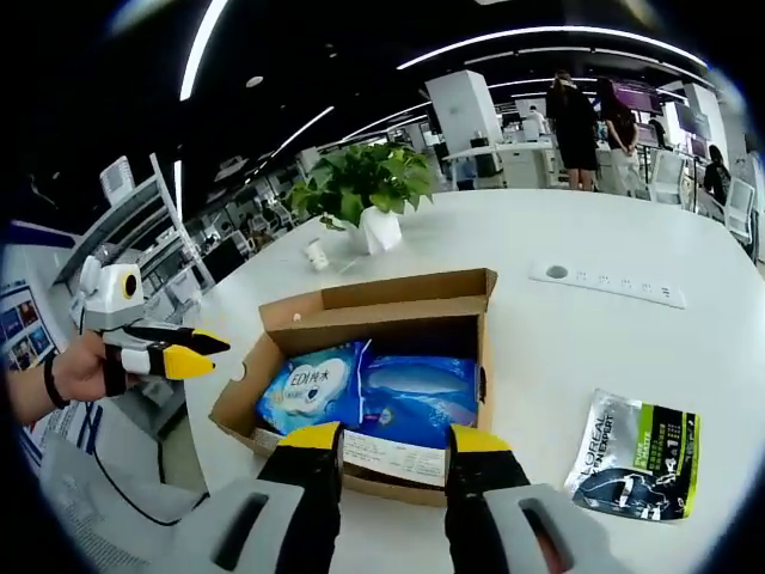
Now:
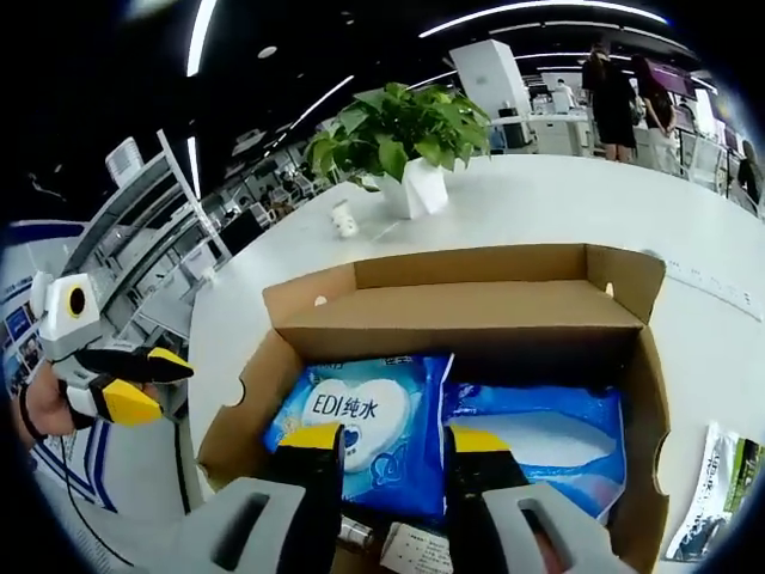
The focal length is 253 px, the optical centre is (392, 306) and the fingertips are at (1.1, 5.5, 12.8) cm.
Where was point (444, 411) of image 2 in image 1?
[362, 367]
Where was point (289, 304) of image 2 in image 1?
[275, 317]
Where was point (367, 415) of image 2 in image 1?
[323, 379]
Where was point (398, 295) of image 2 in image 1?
[351, 311]
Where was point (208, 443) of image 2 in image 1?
[219, 404]
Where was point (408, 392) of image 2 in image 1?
[347, 364]
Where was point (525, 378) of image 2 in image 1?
[424, 352]
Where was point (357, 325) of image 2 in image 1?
[321, 325]
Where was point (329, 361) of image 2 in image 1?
[301, 353]
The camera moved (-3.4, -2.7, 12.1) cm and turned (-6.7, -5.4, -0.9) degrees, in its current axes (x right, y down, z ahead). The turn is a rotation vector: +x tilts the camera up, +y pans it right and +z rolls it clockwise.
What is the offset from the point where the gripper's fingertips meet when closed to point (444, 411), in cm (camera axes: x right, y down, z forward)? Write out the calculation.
Match in image 1: (362, 367)
Lens distortion: too large to triangulate
Depth by eye ≈ 13.2 cm
Right of the camera ≈ 3.0 cm
Down from the camera ≈ 5.9 cm
From the fingertips = (right, down, depth) − fingertips = (3.0, 5.9, 13.2) − (1.1, 5.5, 12.8) = (1.9, 0.4, 0.4) cm
Between the fingers? yes
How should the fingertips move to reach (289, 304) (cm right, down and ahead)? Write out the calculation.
Match in image 1: (275, 317)
Lens distortion: small
Corrected for the turn = (275, 317) rotated by (6.7, 5.4, 0.9) degrees = (303, 286)
Shift in y = 286 − 304 = -18 px
Pixels from centre = 286 − 306 = -20 px
Depth = (focal length × move down − pixels from centre × move ahead) ÷ shift = (253 × (-2.7) − (-20) × 12.1) ÷ (-18) = (-683.1 − (-242)) ÷ (-18) = -441.1 ÷ (-18) = 24.5 cm
Right of the camera ≈ -10.5 cm
Down from the camera ≈ -0.2 cm
From the fingertips = (right, down, depth) − fingertips = (-10.5, -0.2, 24.5) − (1.1, 5.5, 12.8) = (-11.6, -5.7, 11.7) cm
Between the fingers? no
